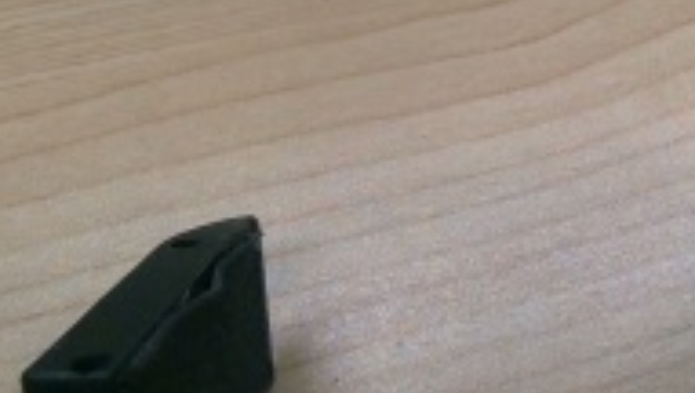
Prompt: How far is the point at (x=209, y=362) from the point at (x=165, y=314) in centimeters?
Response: I get 0.8 cm.

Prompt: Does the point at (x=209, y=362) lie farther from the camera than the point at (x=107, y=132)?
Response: no

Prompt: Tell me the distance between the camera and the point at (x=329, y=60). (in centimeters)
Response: The depth is 13.1 cm.

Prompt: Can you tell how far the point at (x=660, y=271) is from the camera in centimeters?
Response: Roughly 10.4 cm from the viewpoint.

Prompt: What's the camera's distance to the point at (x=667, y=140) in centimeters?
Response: Roughly 11.5 cm from the viewpoint.

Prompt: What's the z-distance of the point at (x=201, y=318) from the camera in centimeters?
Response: 7.5 cm or so.

